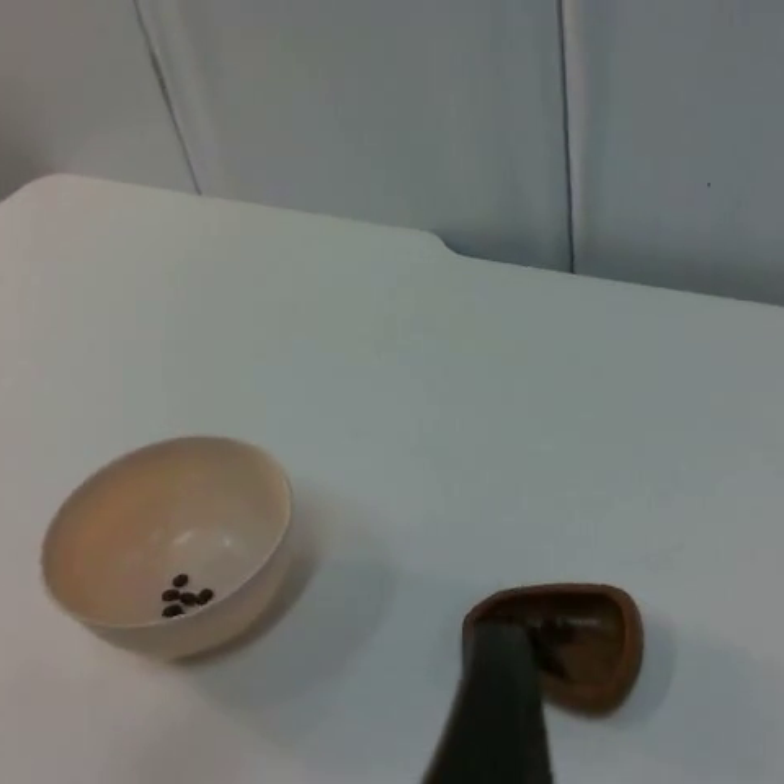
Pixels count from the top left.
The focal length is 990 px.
(1) How many cm is the cup from the camera along each axis? The axes are x right, y down, z forward; give signed x, y, z.
Solution: [10.7, 12.2, 53.9]
